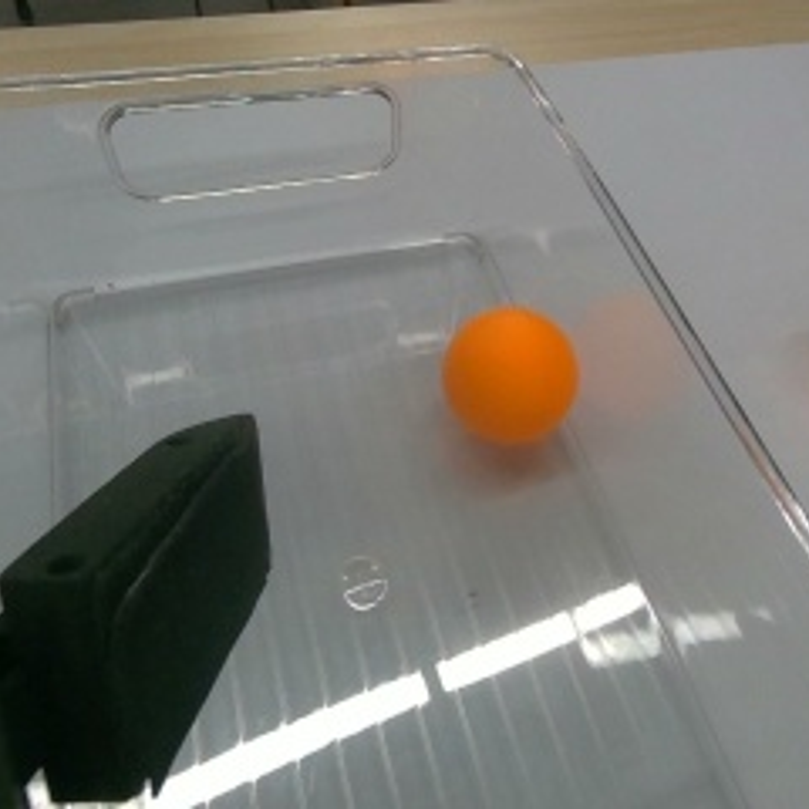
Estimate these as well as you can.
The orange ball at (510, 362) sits 20.2 cm from the camera.
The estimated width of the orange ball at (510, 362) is 3.9 cm.
